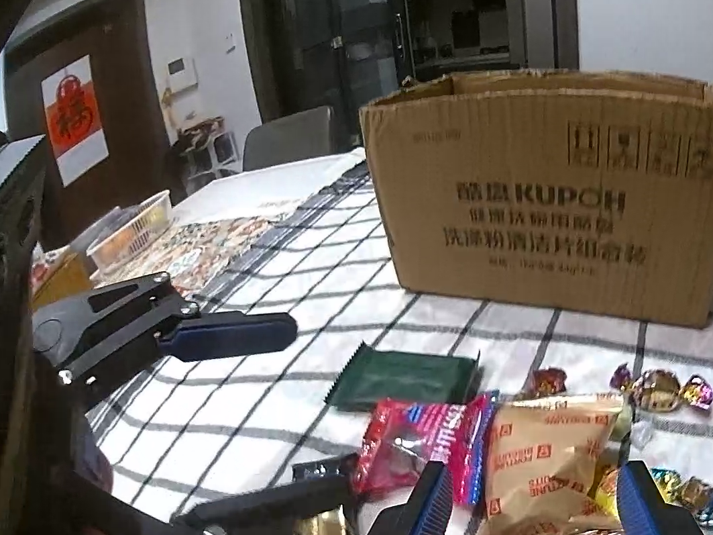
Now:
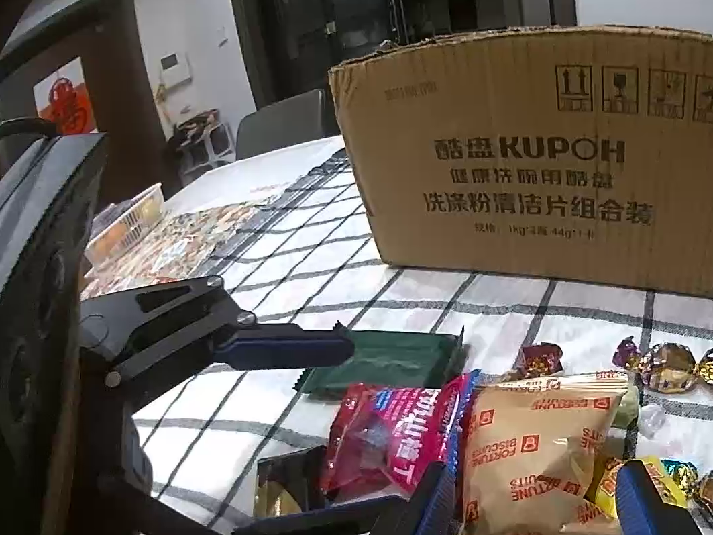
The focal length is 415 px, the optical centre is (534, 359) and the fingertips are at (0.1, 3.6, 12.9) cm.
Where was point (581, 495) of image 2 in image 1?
[584, 493]
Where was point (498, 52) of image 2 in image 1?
[518, 109]
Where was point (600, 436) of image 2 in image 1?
[600, 447]
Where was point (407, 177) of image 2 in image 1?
[429, 213]
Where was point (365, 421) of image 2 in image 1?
[398, 432]
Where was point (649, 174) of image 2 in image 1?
[645, 221]
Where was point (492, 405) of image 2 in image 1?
[510, 419]
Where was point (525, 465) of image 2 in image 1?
[540, 469]
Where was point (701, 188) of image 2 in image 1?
[690, 235]
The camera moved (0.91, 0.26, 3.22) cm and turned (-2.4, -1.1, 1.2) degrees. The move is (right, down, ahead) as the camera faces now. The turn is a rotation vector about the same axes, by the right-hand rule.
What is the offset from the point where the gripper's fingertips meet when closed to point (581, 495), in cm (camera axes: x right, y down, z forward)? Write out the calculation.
In image 1: (584, 493)
Lens distortion: too large to triangulate
Depth by eye ≈ 12.9 cm
Right of the camera ≈ 1.5 cm
Down from the camera ≈ 4.4 cm
Offset = (right, down, depth) − fingertips = (1.5, 4.4, 12.9) − (0.1, 3.6, 12.9) = (1.4, 0.8, 0.0) cm
Is that point where the fingertips would close? yes
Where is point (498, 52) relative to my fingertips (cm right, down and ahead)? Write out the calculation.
In image 1: (518, 109)
Lens distortion: too large to triangulate
Depth by eye ≈ 15.5 cm
Right of the camera ≈ -1.7 cm
Down from the camera ≈ -14.4 cm
Offset = (right, down, depth) − fingertips = (-1.7, -14.4, 15.5) − (0.1, 3.6, 12.9) = (-1.8, -18.0, 2.6) cm
Is that point where the fingertips would close? no
